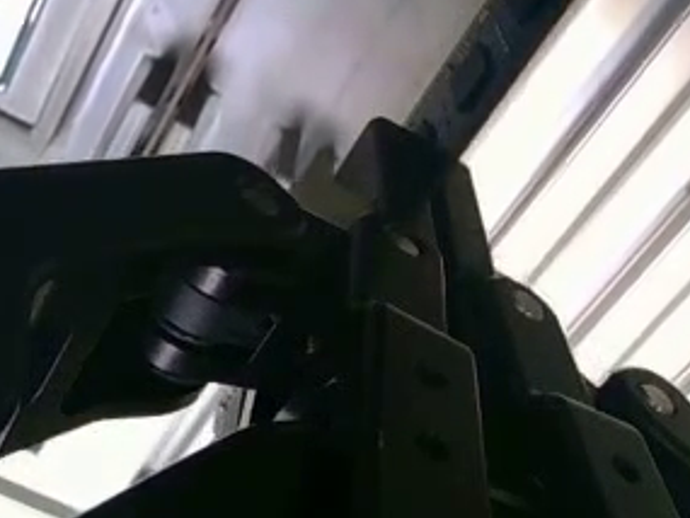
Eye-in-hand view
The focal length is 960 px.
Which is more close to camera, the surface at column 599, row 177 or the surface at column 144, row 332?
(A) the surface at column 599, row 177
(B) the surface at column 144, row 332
(B)
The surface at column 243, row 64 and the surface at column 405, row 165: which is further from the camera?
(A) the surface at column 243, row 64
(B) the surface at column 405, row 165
(A)
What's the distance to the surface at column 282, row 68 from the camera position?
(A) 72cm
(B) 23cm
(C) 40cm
(B)
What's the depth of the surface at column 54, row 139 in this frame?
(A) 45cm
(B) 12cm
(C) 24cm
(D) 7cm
(C)
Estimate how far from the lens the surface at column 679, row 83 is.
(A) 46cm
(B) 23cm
(B)
